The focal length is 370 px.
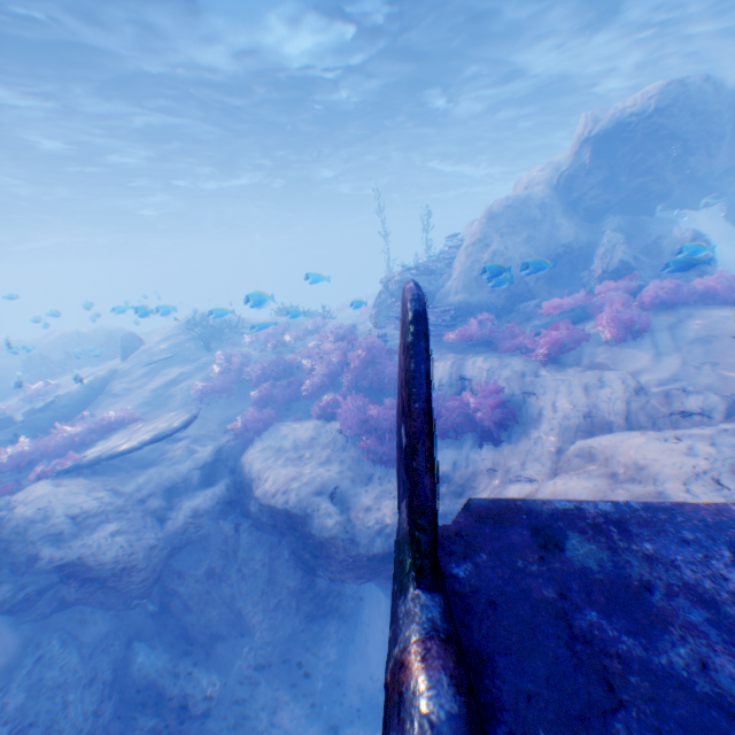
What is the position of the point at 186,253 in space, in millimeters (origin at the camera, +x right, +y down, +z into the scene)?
(-31469, -19881, 63938)

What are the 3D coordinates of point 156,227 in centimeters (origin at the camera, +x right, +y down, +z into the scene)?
(-2378, -1575, 4147)

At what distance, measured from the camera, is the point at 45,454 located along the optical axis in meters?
10.3

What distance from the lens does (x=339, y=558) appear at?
7.39 meters

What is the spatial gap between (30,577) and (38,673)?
1.69 metres

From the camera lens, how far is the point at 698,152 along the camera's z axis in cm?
1227

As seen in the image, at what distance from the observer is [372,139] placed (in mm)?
24062

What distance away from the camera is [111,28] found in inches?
470

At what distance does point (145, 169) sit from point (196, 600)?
2629 cm

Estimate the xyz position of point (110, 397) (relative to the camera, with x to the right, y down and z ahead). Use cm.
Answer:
(-969, 115, 1387)

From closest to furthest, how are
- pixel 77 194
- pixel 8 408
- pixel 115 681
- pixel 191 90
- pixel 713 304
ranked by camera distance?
pixel 115 681
pixel 713 304
pixel 8 408
pixel 191 90
pixel 77 194

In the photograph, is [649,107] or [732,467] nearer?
[732,467]

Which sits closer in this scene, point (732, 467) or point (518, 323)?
point (732, 467)

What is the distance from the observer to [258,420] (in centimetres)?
1186

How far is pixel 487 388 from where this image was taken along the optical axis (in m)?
9.04

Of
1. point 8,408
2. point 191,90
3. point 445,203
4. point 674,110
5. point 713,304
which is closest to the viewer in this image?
point 713,304

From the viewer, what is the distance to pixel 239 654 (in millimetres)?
9086

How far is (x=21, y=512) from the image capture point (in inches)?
283

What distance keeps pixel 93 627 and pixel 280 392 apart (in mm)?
7450

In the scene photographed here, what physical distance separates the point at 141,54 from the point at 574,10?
1629 cm

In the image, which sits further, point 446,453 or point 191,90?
point 191,90

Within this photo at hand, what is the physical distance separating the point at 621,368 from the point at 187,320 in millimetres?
18064

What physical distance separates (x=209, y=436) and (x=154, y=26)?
1359 cm
